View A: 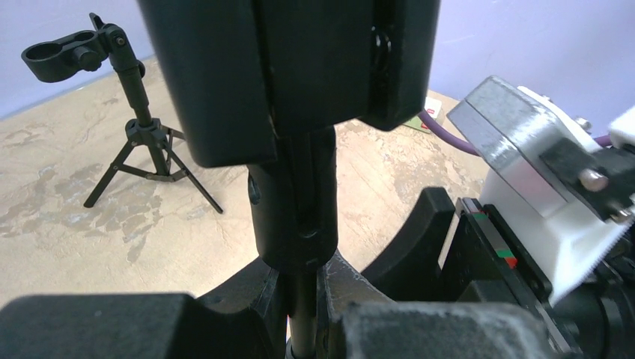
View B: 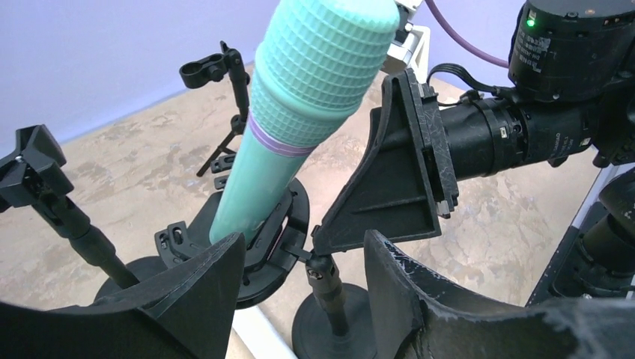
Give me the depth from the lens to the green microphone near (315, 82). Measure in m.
~0.101 metres
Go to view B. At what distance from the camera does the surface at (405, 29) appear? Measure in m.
~0.227 metres
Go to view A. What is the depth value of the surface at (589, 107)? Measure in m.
~0.568 metres
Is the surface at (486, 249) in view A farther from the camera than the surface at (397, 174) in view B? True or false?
false
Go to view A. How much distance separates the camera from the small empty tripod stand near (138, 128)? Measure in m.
~0.345 metres
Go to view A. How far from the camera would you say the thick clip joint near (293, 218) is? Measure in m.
~0.076 metres
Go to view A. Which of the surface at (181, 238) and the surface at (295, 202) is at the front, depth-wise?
the surface at (295, 202)
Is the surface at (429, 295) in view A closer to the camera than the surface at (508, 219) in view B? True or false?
true
